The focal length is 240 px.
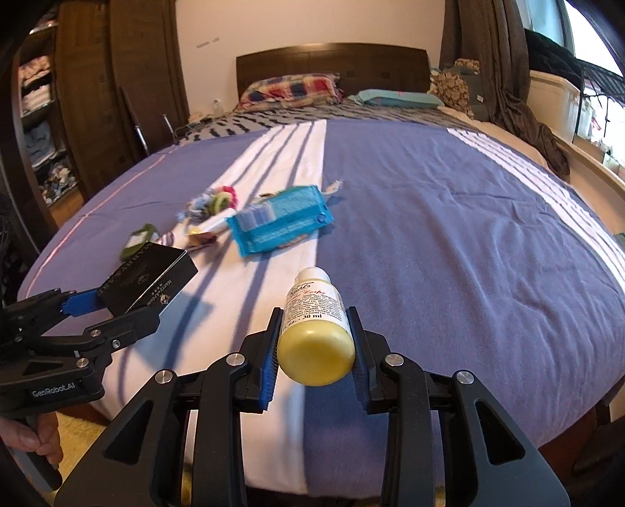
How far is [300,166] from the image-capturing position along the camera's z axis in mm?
401

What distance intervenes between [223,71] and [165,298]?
82.43 inches

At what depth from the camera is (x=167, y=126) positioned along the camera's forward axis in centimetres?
140.7

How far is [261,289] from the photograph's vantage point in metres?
0.189

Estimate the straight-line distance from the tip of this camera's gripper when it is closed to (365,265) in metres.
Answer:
0.087

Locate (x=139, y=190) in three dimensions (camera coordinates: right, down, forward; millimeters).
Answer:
(-421, -164, 460)

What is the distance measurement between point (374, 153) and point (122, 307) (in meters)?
0.467

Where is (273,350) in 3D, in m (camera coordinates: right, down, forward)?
(-0.015, 0.036, 0.089)

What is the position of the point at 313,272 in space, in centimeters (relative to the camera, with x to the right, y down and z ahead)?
(0.1, 0.8, 12.8)

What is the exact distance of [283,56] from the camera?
4.316ft

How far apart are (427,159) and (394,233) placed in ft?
0.988

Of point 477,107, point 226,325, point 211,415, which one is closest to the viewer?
point 211,415

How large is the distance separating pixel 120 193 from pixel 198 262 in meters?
0.498

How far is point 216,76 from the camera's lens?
1454mm

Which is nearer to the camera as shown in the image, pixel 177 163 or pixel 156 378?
pixel 156 378

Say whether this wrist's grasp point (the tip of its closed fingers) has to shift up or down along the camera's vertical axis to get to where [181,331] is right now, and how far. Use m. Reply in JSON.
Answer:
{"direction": "down", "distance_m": 0.022}

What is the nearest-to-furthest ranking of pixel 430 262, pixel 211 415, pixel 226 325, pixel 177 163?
pixel 211 415
pixel 226 325
pixel 430 262
pixel 177 163

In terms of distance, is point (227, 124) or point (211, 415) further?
point (227, 124)

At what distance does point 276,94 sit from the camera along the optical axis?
4.034ft

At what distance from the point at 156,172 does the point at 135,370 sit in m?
0.609

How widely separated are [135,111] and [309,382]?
1.815 m

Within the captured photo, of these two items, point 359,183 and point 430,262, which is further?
point 359,183

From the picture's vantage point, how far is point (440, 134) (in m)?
0.619

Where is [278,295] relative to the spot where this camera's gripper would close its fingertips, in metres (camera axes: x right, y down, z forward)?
(-0.027, -0.008, 0.053)

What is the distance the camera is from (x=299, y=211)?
0.741 feet

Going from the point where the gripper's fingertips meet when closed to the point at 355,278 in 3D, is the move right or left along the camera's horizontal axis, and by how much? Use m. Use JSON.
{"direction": "right", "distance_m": 0.033}

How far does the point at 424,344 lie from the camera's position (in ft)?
0.451
